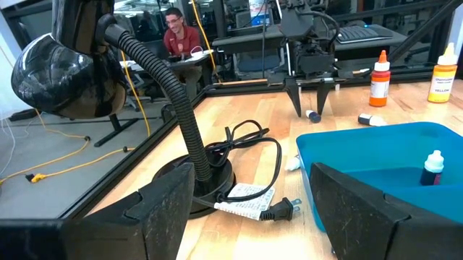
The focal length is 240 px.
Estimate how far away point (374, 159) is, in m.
0.333
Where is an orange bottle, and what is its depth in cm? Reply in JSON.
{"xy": [381, 73], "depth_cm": 50.1}
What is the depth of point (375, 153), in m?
0.329
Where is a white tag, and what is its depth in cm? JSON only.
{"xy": [248, 209], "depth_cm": 27.9}
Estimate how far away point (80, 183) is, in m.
2.140
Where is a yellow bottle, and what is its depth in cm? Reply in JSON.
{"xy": [444, 73], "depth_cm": 47.4}
